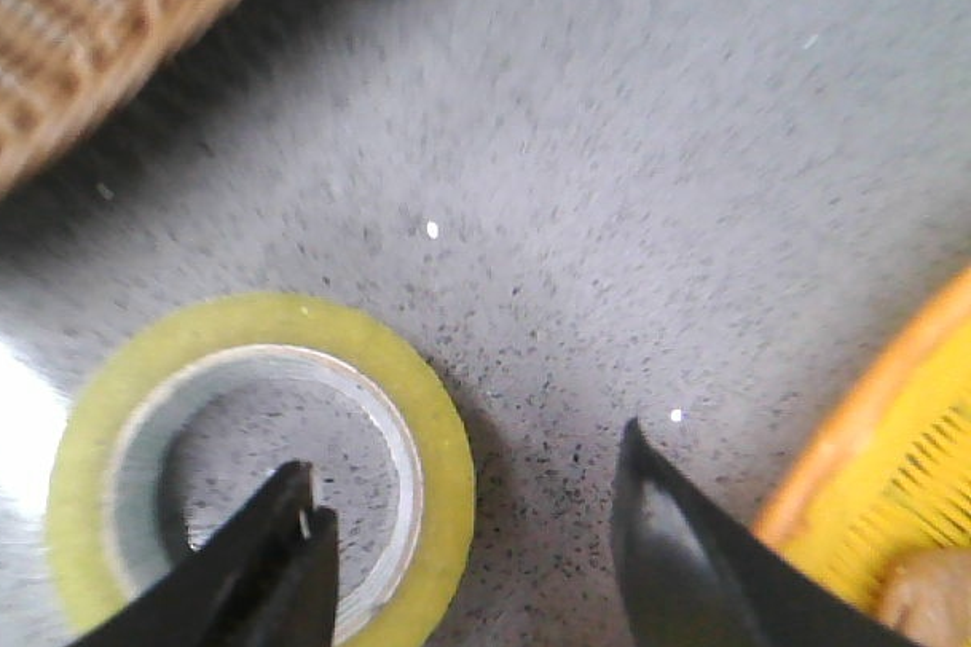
**Question:** Should an alarm that triggers when the tape located at (303, 329) is left of the gripper in the camera view stay silent?
**Answer:** no

**Question:** To move the tape located at (303, 329) away from the middle of the image, do I slide it left or right?
**Answer:** left

